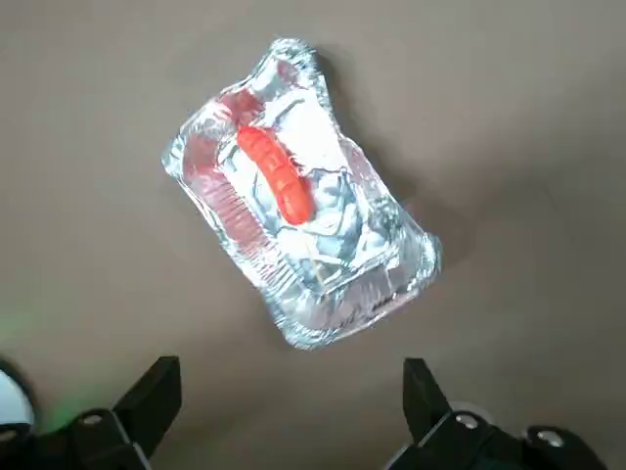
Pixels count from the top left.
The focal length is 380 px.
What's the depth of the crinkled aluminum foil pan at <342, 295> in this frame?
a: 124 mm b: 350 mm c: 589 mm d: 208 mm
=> b: 350 mm
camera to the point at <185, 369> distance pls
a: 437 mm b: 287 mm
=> a: 437 mm
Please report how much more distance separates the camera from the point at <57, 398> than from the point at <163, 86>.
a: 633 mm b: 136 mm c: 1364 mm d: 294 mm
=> b: 136 mm
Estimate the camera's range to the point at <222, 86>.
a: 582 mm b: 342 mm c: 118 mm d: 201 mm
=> b: 342 mm
